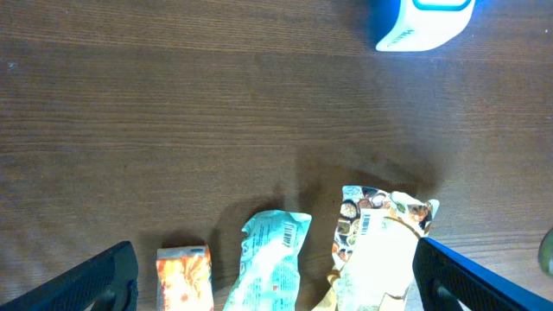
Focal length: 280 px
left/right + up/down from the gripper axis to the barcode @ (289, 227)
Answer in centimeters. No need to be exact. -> 1 centimeter right and 12 centimeters down
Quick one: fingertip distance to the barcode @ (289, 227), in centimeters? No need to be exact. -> 20 centimeters
